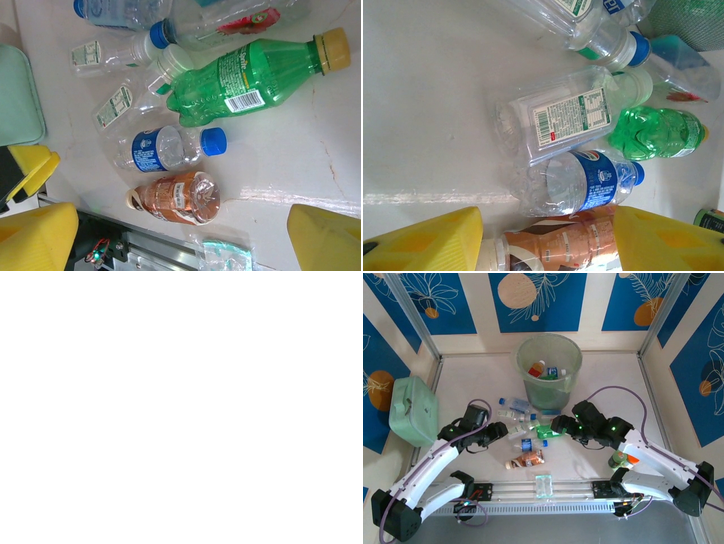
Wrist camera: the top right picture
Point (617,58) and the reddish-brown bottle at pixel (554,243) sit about 7 inches from each other.
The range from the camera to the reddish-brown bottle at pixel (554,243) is 8 inches.
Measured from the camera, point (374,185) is 6 inches away.
